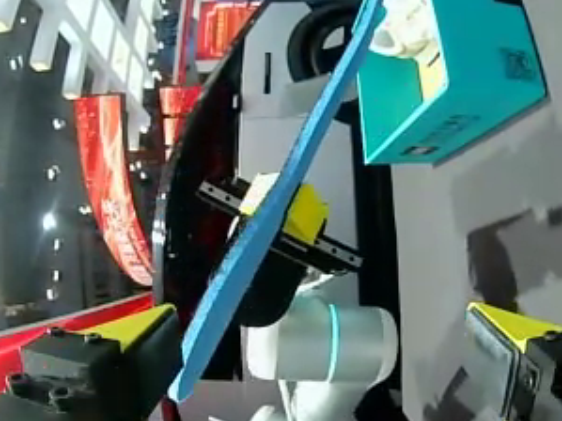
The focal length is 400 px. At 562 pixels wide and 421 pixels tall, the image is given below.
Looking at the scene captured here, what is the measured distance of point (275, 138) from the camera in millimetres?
2699

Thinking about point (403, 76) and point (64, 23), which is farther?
point (64, 23)

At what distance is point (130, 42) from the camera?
716.2cm

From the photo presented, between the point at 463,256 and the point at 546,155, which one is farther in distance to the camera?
the point at 463,256

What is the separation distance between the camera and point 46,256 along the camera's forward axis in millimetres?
5968

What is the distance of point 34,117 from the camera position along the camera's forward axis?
5.708 m

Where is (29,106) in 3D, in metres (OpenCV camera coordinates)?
(-4.278, -1.608, 5.569)

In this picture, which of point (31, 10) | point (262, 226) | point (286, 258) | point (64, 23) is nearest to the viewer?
point (262, 226)

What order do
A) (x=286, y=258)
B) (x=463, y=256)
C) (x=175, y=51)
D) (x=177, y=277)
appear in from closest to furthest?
(x=286, y=258)
(x=463, y=256)
(x=177, y=277)
(x=175, y=51)

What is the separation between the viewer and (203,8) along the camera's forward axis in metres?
7.041

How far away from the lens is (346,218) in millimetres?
2679

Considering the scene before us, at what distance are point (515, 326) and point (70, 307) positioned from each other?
302.39 inches

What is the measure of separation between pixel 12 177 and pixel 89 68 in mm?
2852

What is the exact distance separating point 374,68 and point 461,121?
32.6 centimetres

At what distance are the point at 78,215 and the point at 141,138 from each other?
1.882m

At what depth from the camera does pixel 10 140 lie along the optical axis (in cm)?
525.5

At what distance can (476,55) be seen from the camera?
1.233 feet

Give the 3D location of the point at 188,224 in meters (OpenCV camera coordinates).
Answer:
(-0.639, 0.103, 2.717)

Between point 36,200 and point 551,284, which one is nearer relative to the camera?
point 551,284

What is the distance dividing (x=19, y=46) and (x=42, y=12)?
2.794 feet

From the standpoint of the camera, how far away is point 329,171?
8.862 feet

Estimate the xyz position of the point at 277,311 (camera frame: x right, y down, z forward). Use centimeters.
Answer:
(-0.4, 7.9, 30.6)

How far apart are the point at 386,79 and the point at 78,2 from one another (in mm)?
7810
